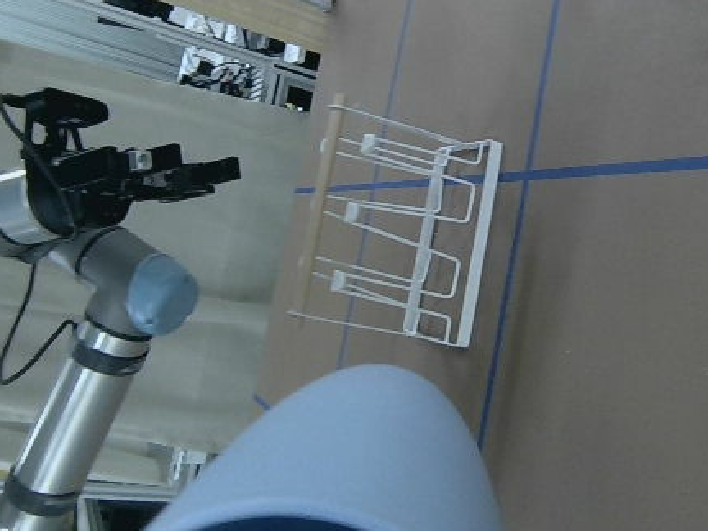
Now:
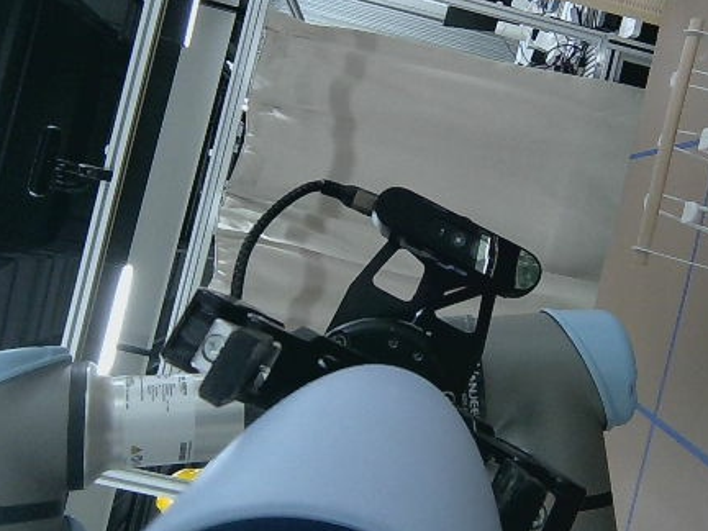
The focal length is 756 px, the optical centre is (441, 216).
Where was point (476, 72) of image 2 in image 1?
[132, 92]
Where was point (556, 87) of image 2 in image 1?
[221, 110]
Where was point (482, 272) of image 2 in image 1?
moved
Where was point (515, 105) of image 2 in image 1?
[177, 128]
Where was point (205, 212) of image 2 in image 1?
out of view
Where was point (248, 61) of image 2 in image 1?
out of view
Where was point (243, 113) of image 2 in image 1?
out of view
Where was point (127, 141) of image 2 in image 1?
out of view
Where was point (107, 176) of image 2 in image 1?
out of view
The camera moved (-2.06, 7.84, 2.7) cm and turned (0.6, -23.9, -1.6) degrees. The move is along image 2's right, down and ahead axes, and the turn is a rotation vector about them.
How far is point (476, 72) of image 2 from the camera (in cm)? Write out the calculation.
Match in image 1: (132, 92)
Lens distortion: small
Corrected for the turn = (132, 92) rotated by (-0.6, 23.9, 1.6) degrees = (466, 105)
Disparity in y = 105 - 72 = 33 px
Pixels from centre = 105 - 216 = -111 px
Depth = (focal length · move down - pixels from centre · move ahead) / disparity = (756 · 7.84 - (-111) · 2.7) / 33 = (5927.04 - (-299.7)) / 33 = 6226.74 / 33 = 188.7 cm
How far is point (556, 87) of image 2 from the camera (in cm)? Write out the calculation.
Match in image 1: (221, 110)
Lens distortion: small
Corrected for the turn = (221, 110) rotated by (-0.6, 23.9, 1.6) degrees = (546, 120)
Disparity in y = 120 - 87 = 33 px
Pixels from centre = 120 - 216 = -96 px
Depth = (focal length · move down - pixels from centre · move ahead) / disparity = (756 · 7.84 - (-96) · 2.7) / 33 = (5927.04 - (-259.2)) / 33 = 6186.24 / 33 = 187.5 cm
